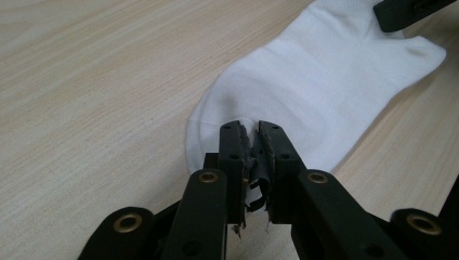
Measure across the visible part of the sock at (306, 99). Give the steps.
Physical size ≈ 8.1 cm
Edge pixels: (257, 49), (352, 147)
Size in the image = sqrt((352 - 257)^2 + (147 - 49)^2) = 136 px
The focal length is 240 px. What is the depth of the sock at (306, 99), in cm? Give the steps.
Depth = focal length * physical size / size in the image = 240 * 8.1 / 136 = 14.3 cm
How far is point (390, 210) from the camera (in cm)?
12.5
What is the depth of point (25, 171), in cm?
10.6
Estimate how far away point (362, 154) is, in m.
0.137
